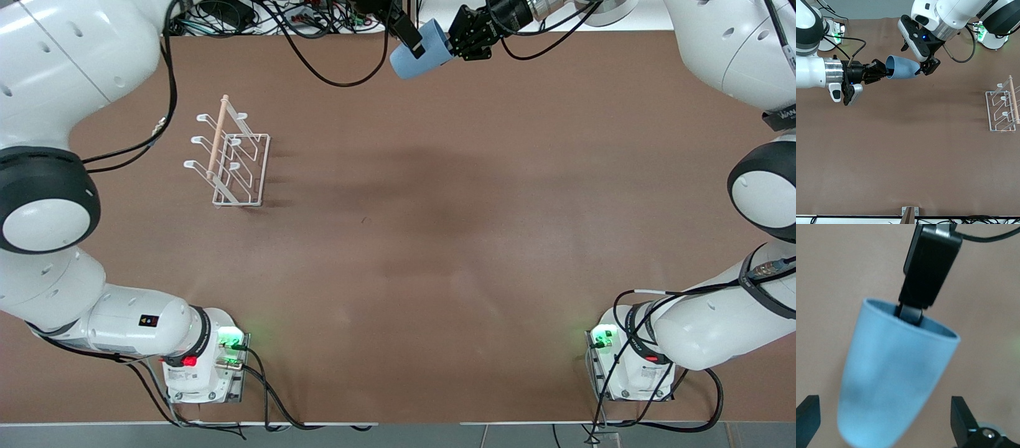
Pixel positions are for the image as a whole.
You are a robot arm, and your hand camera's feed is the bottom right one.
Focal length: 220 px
Q: Quick check: fingertips to the cup at <892, 386>, along the approach axis, how far?
A: 87 mm
